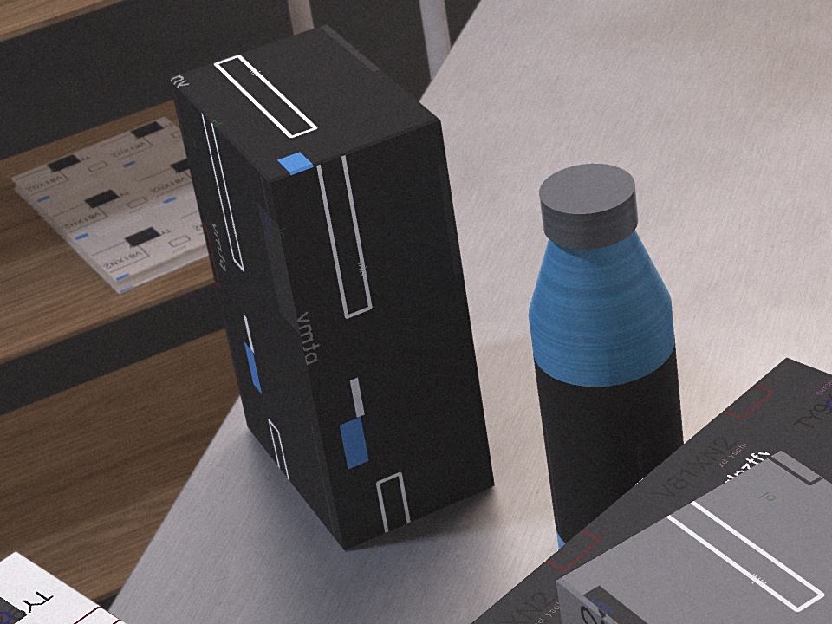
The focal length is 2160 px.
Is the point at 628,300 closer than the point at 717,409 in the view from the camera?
Yes

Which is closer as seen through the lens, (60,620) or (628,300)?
(60,620)

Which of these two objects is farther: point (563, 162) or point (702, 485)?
point (563, 162)

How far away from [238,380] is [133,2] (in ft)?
6.80

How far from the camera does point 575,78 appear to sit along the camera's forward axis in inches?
41.15

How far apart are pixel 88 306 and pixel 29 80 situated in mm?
1015

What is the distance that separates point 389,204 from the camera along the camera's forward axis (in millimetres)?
715

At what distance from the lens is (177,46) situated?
2.71 meters

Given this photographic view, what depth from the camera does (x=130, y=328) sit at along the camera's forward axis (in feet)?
7.18

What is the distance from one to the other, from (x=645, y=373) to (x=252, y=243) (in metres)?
0.14

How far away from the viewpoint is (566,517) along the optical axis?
73.1 centimetres

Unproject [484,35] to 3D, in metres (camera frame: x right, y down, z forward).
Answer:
(0.034, -0.140, 1.096)

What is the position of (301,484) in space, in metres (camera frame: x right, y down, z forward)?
(-0.042, 0.064, 0.799)

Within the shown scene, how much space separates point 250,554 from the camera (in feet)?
2.57

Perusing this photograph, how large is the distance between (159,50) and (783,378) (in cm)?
211.6

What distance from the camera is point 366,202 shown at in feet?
2.33

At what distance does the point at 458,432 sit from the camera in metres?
0.78
